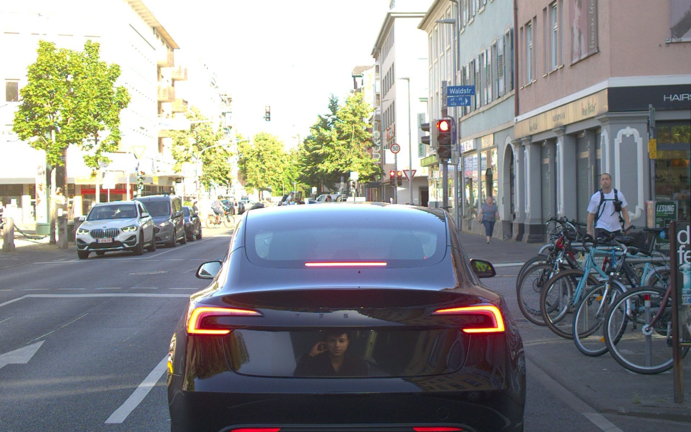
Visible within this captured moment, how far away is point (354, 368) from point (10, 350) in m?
7.45

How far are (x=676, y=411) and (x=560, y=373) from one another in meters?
2.00

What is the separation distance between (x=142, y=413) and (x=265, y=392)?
3.19 meters

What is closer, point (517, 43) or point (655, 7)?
point (655, 7)

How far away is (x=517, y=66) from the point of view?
42091 millimetres

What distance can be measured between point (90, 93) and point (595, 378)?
36466mm

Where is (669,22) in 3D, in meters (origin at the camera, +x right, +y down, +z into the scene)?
(7.12, -4.09, 26.91)

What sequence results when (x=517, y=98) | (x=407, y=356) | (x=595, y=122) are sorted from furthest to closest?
(x=517, y=98) → (x=595, y=122) → (x=407, y=356)

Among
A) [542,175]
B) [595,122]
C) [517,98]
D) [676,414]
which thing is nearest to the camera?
[676,414]

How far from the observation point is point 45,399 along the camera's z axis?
930 centimetres

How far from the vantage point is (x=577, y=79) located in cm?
3218

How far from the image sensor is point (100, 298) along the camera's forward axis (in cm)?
1846

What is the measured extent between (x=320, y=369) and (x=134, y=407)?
3.51 meters

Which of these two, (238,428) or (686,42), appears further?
(686,42)

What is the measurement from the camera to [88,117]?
1738 inches

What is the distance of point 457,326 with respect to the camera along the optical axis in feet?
19.2

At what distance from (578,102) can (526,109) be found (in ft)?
27.3

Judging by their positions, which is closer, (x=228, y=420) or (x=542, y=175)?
(x=228, y=420)

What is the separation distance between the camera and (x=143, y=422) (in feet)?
27.4

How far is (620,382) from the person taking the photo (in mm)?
9845

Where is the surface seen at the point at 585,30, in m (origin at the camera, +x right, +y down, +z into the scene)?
(6.03, -4.48, 30.70)

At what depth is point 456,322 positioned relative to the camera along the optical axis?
588cm

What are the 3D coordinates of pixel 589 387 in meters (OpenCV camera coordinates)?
(1.94, 1.37, 9.72)
